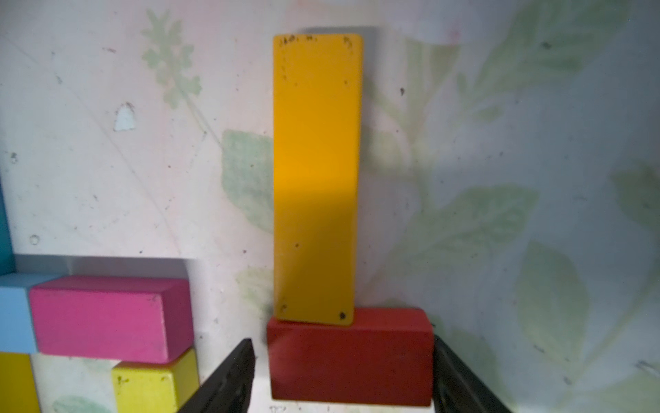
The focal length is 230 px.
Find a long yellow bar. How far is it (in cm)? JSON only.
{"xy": [317, 62], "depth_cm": 7.3}
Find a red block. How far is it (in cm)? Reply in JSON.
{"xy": [367, 362], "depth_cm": 8.3}
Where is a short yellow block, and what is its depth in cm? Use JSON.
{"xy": [152, 388], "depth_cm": 9.6}
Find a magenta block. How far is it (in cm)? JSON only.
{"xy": [124, 319], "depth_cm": 9.3}
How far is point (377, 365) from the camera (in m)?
0.083
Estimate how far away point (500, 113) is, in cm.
8.2
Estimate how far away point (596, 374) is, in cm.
8.9
